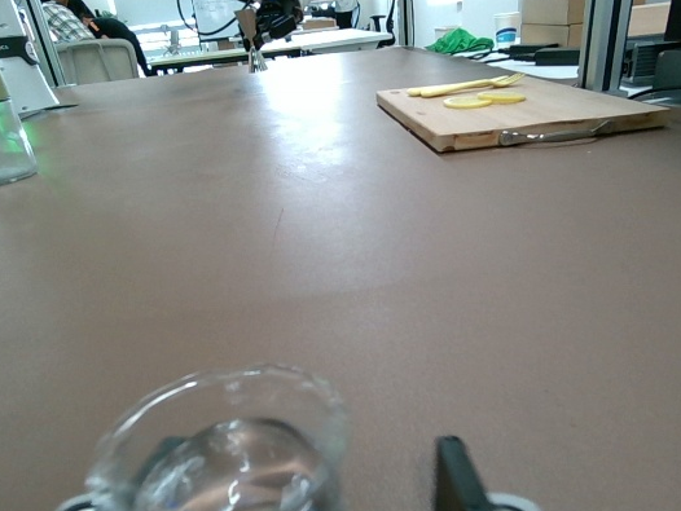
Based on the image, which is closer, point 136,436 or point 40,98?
point 136,436

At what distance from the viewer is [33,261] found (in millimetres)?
344

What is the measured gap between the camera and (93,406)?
19.8 centimetres

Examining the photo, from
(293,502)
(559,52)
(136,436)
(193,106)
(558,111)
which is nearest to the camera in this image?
(293,502)

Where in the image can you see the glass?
[223,471]

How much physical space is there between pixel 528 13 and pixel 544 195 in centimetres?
114.7

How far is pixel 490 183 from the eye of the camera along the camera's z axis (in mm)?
397

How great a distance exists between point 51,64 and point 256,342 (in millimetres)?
1785

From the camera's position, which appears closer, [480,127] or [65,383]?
[65,383]

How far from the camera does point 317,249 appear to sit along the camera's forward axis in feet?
1.035

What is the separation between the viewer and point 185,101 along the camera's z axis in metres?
1.029

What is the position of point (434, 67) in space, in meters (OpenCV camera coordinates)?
(0.209, -0.417, 1.124)

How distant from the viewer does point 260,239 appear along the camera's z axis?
338mm

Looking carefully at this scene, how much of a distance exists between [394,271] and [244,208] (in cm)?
16.6

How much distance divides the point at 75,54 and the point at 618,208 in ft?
9.058

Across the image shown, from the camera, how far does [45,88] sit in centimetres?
106.8

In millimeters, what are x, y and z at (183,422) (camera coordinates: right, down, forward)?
(-58, 61, 182)

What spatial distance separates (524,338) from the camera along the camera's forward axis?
0.696ft
